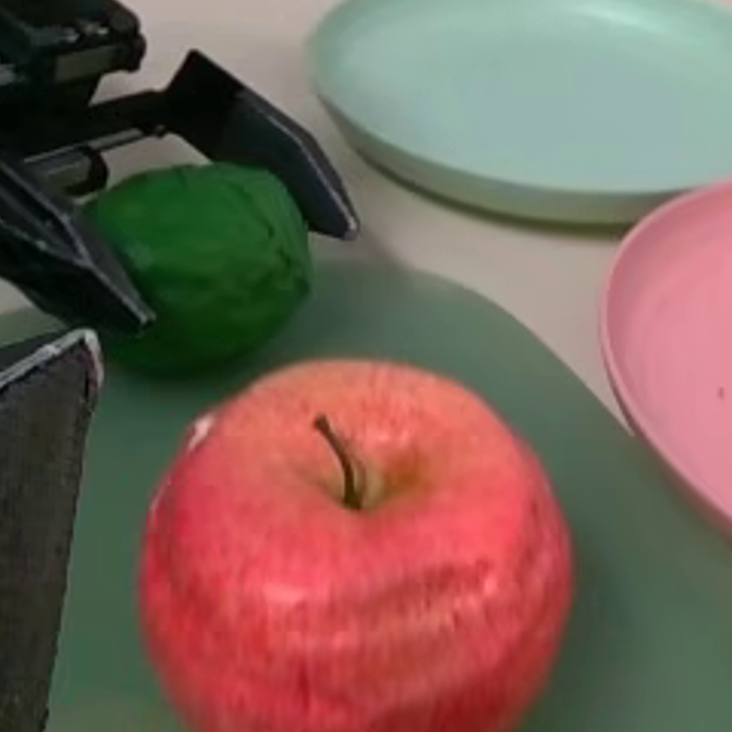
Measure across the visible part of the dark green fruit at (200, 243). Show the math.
Physical size: about 5.1 cm
Endpoints: (190, 165), (217, 365)
Size in the image = sqrt((217 - 190)^2 + (365 - 165)^2) = 202 px
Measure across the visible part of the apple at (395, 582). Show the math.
Physical size: about 7.5 cm
Endpoints: (141, 582), (571, 582)
Size in the image = 571 - 141 = 430 px
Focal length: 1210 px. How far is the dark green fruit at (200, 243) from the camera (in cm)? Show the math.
Depth = focal length * physical size / size in the image = 1210 * 5.1 / 202 = 30.5 cm
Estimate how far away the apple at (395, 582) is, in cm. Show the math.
Depth = focal length * physical size / size in the image = 1210 * 7.5 / 430 = 21.1 cm
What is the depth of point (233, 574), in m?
0.196
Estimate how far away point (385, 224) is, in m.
0.397
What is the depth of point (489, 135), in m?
0.453
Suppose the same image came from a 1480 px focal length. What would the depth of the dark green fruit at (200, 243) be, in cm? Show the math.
Depth = focal length * physical size / size in the image = 1480 * 5.1 / 202 = 37.4 cm
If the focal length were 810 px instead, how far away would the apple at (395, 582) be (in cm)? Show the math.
Depth = focal length * physical size / size in the image = 810 * 7.5 / 430 = 14.1 cm
